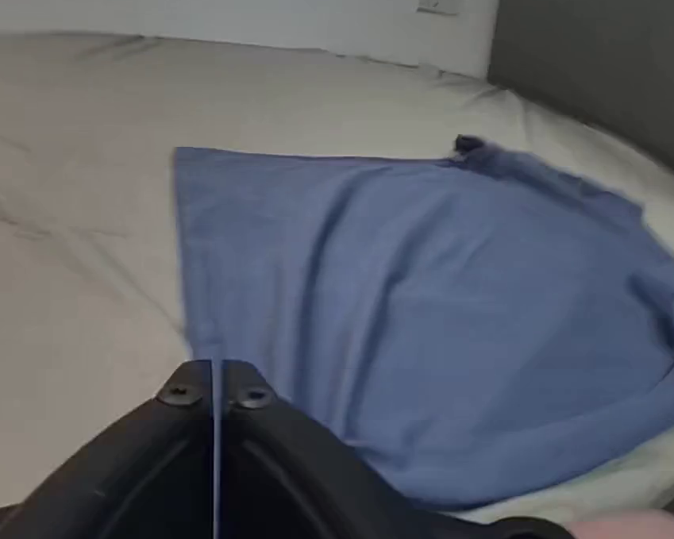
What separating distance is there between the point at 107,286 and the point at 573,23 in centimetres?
141.6

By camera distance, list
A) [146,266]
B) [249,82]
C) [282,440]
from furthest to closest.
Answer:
[249,82], [146,266], [282,440]

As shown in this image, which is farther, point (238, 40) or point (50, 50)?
point (238, 40)

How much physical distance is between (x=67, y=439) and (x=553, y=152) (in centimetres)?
89.6

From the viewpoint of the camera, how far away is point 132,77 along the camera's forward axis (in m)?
0.866

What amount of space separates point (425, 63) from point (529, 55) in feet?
1.299

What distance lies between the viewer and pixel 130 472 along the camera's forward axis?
0.069 meters

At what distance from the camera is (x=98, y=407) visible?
23.6 centimetres

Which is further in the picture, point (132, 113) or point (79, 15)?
point (79, 15)

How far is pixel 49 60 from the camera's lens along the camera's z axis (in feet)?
3.014

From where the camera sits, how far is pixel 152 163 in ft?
1.709

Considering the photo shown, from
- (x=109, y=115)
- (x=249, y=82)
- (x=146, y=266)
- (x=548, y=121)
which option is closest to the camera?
(x=146, y=266)

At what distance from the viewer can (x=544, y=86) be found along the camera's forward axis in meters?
1.318

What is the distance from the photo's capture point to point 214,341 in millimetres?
300

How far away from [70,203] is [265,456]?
1.394 feet

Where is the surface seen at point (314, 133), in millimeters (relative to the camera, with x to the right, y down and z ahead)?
(-32, -217, 709)

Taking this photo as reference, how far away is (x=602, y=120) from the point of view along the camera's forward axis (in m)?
1.118

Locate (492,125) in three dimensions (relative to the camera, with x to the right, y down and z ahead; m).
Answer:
(0.346, -0.288, 0.921)

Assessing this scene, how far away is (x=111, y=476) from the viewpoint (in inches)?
2.58

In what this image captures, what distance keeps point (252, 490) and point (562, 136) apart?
106.5 cm

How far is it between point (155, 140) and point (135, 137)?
0.104ft

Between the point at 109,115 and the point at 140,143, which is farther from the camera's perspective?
the point at 109,115

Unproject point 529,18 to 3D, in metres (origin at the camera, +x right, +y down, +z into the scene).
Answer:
(0.704, -0.786, 1.314)
